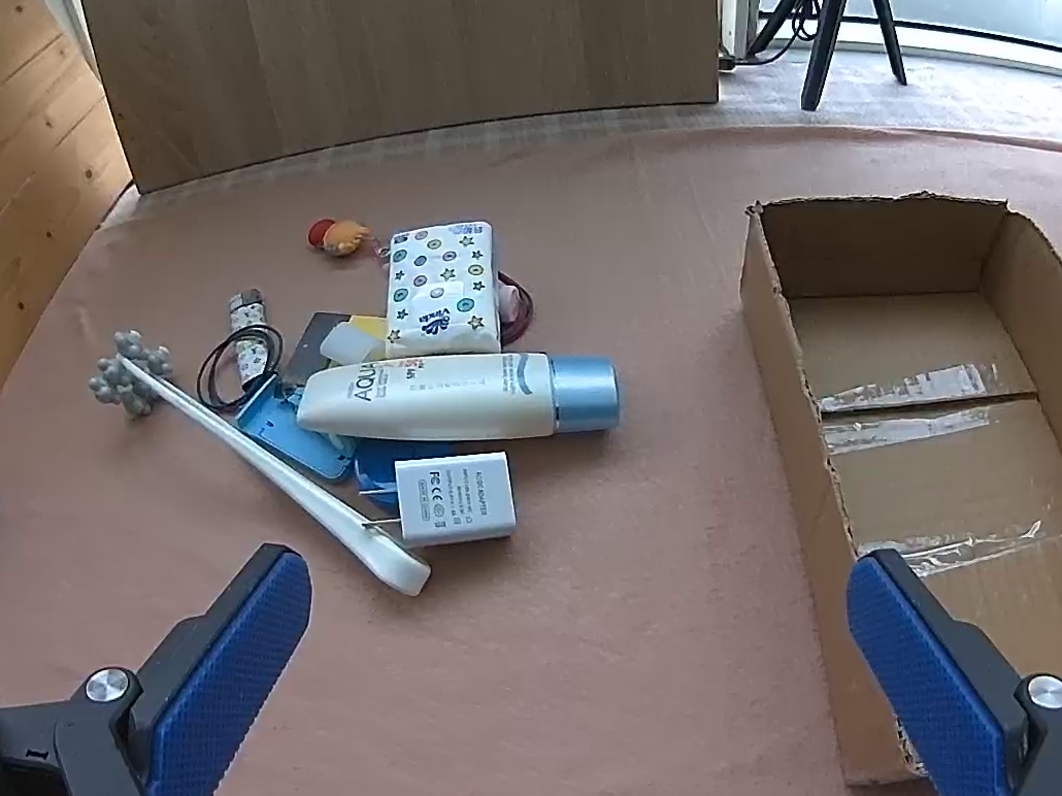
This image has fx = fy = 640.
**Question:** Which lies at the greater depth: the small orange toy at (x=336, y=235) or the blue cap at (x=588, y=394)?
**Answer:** The small orange toy is deeper.

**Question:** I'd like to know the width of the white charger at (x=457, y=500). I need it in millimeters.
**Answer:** It measures about 47 mm.

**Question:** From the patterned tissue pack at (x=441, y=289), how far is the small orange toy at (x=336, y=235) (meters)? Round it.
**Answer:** Estimated: 0.13 m.

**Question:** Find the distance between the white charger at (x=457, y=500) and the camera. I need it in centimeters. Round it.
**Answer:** About 25 cm.

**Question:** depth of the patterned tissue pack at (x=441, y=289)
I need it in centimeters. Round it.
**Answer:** Roughly 31 cm from the viewpoint.

